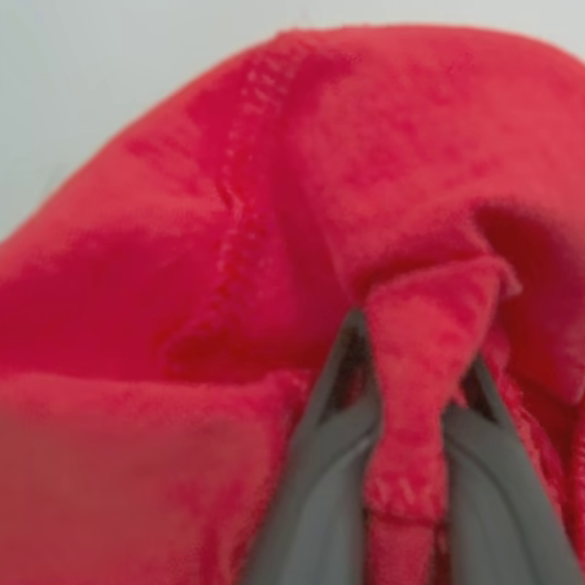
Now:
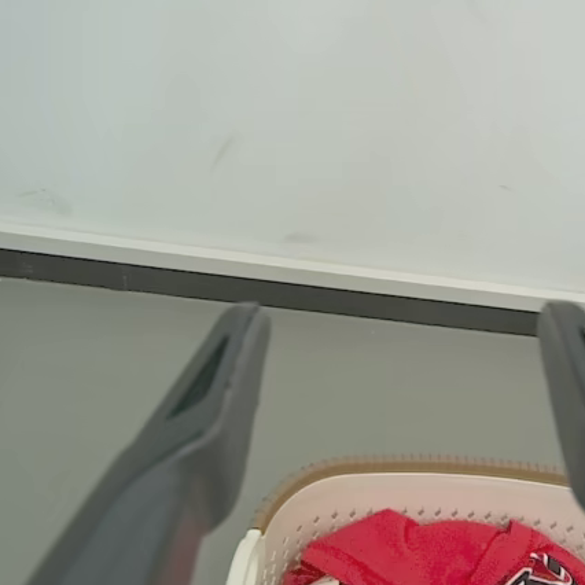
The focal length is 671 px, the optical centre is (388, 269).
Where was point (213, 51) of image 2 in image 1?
[35, 78]
